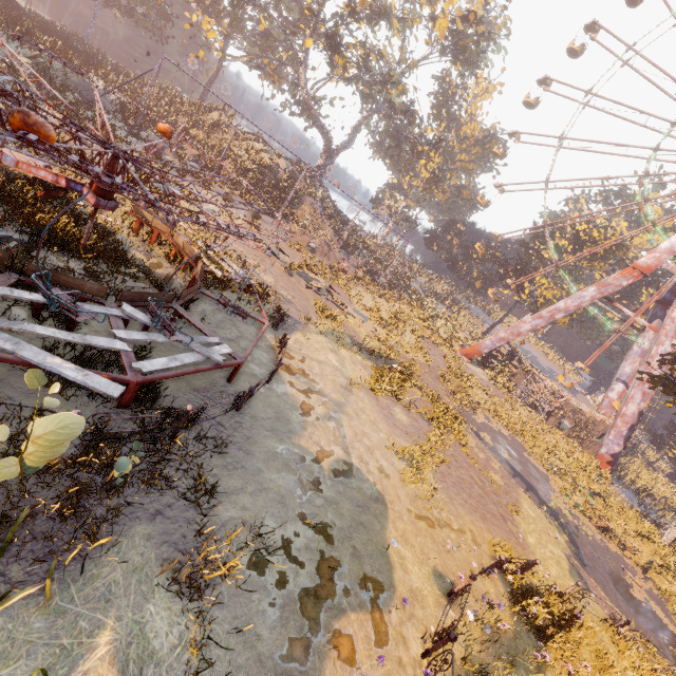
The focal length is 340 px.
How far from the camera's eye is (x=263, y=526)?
23.2 feet

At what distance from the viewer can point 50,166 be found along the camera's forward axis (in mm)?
12203

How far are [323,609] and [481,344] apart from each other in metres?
32.1

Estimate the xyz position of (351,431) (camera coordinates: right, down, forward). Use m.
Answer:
(0.46, 3.25, 11.76)

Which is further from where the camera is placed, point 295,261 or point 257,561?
point 295,261

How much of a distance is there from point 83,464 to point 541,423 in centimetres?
3539

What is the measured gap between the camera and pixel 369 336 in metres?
21.0

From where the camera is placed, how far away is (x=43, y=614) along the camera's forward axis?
4508mm

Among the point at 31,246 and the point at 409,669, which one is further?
the point at 31,246

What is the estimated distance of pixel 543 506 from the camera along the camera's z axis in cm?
1725

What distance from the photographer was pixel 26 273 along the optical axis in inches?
286

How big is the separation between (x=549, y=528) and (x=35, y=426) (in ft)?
59.4

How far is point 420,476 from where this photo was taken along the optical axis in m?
11.8

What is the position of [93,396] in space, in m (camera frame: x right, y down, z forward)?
(-5.14, 1.23, 7.11)

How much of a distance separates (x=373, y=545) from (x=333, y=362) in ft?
26.1

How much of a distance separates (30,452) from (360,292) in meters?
26.9

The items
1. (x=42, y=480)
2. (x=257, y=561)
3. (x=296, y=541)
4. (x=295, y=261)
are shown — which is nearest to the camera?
(x=42, y=480)

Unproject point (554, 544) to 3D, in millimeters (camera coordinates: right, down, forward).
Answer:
(9082, 8682, 14211)

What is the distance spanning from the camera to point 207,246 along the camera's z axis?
14.6 m

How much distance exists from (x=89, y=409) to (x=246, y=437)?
349 centimetres

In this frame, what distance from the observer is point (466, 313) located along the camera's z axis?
57.7 metres

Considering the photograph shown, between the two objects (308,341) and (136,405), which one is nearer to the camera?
(136,405)

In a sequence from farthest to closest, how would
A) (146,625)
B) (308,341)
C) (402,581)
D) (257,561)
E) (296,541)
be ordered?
(308,341)
(402,581)
(296,541)
(257,561)
(146,625)
